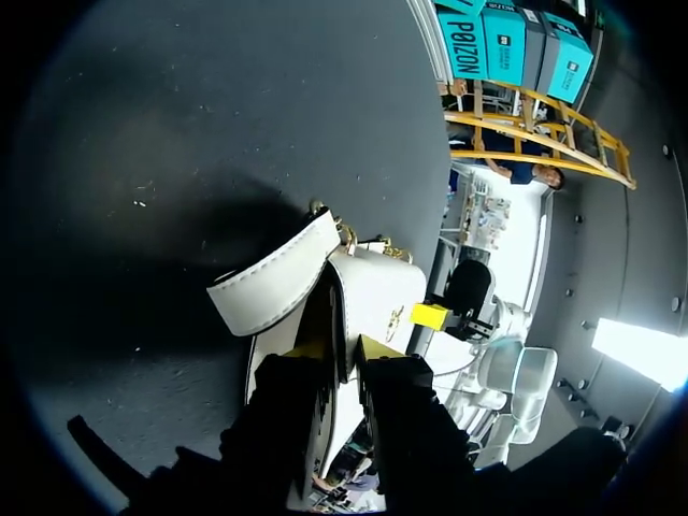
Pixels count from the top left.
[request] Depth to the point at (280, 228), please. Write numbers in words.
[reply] Twelve centimetres
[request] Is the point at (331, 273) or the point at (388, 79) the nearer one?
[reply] The point at (331, 273)
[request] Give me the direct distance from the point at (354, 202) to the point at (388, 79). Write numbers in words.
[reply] Fifteen centimetres
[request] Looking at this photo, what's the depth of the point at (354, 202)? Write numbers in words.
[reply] Eighteen centimetres
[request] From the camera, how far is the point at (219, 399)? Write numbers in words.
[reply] Ten centimetres
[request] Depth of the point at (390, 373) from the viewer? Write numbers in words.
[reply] Eight centimetres
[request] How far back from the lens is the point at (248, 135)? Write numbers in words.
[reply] Nine centimetres
